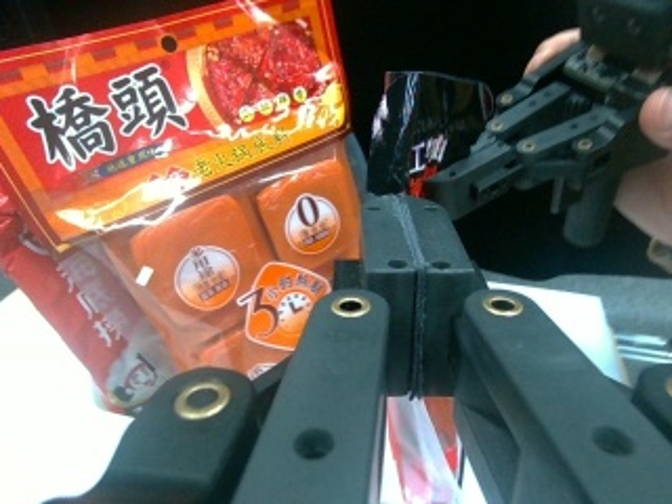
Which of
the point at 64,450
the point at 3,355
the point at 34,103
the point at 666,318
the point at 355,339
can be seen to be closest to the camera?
the point at 355,339

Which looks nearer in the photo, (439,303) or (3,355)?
(439,303)

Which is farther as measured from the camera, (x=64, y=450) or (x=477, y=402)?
(x=64, y=450)

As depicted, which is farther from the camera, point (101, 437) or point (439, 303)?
point (101, 437)

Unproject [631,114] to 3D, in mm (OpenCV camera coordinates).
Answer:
(127, -59, 186)

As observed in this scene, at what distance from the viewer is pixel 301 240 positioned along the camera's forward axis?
277 millimetres

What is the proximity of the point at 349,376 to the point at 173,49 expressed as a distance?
0.734 ft

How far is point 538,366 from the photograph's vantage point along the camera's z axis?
0.060 metres

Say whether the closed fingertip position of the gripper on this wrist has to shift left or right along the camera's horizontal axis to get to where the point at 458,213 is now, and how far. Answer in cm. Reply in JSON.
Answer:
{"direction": "right", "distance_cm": 4.1}

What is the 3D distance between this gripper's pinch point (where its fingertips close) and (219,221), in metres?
0.163

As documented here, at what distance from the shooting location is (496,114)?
0.217 m

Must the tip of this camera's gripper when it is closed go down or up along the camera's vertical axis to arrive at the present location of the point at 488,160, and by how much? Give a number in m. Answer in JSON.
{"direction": "up", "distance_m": 0.034}

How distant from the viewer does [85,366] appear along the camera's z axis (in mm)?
263

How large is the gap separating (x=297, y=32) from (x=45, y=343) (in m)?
0.338

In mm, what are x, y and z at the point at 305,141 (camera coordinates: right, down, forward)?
(-17, -65, 270)

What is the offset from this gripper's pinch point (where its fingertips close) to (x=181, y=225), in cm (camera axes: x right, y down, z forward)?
(-9.2, -0.9, 13.5)

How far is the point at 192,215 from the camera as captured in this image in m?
0.243

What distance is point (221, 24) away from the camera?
24.2cm

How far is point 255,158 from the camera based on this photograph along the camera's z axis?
258mm

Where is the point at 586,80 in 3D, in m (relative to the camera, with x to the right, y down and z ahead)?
(0.119, -0.081, 0.207)

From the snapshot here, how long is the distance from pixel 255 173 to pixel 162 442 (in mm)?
216

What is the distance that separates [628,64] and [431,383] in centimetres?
19.4

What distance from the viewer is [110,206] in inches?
8.99

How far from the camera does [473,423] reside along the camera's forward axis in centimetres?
7.7

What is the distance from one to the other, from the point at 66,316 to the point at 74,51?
130 mm

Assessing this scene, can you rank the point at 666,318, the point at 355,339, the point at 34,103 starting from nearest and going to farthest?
1. the point at 355,339
2. the point at 34,103
3. the point at 666,318

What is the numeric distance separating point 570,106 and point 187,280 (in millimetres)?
213
